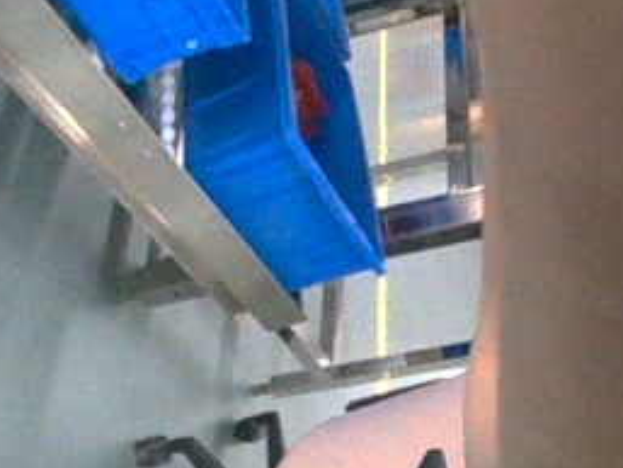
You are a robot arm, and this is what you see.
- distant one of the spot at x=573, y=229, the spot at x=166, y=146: The spot at x=166, y=146.
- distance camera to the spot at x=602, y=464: 56 mm.
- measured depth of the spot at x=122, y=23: 1146 mm.
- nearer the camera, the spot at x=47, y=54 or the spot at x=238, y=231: The spot at x=47, y=54.
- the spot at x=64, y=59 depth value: 1019 mm.
